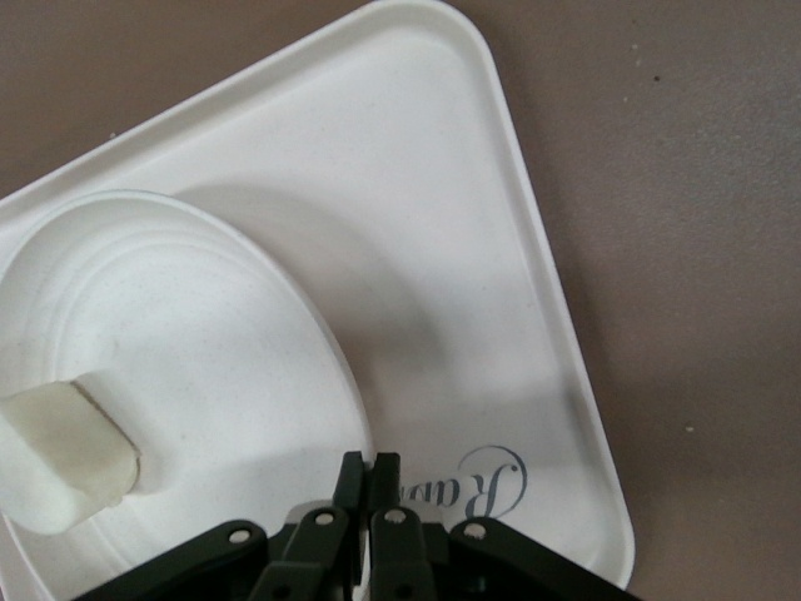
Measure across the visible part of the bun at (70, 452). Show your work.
True span ≈ 5.8 cm
Edge pixels: (70, 383), (70, 527)
Span in pixels = 527 − 383 = 144 px
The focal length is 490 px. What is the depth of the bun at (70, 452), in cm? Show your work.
Distance = focal length × true span ÷ span in pixels = 490 × 5.8 ÷ 144 = 19.7 cm
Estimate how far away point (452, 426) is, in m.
0.179
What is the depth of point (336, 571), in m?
0.102
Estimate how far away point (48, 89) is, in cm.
22.7
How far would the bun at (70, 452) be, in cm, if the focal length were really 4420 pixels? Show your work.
Distance = focal length × true span ÷ span in pixels = 4420 × 5.8 ÷ 144 = 178.0 cm
